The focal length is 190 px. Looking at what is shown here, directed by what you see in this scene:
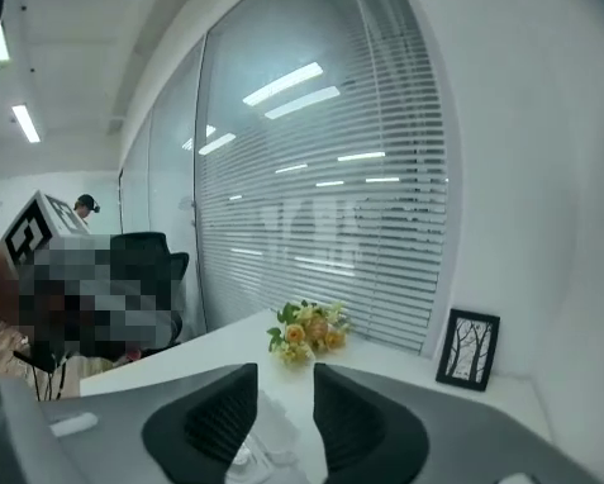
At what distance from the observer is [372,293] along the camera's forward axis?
1.700ft

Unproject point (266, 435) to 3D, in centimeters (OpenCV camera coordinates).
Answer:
(-4.7, 28.6, 19.9)

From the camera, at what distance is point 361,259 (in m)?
0.535

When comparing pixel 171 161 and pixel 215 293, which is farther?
pixel 171 161

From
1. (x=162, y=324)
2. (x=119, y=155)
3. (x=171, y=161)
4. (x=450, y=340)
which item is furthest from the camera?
(x=119, y=155)

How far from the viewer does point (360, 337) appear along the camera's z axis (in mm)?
510

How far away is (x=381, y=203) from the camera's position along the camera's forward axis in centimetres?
49.7

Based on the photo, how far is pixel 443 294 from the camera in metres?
0.399

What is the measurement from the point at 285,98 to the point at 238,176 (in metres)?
0.366

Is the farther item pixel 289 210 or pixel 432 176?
pixel 289 210

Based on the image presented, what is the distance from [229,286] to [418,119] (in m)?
0.976

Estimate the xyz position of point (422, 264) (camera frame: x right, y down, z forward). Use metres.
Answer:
(0.305, 0.049, 0.448)

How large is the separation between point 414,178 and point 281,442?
60.1cm

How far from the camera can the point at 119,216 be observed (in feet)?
10.808

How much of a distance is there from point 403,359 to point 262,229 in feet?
2.063

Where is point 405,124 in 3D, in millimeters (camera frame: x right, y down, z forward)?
(268, -305, 441)

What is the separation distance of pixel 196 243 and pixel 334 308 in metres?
0.919

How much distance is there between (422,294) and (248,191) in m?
0.706

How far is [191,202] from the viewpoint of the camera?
1030 mm

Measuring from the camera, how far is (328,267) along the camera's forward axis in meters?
0.594

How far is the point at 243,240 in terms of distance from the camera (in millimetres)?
811

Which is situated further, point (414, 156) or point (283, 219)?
point (283, 219)

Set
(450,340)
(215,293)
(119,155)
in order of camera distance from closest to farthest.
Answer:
(450,340)
(215,293)
(119,155)
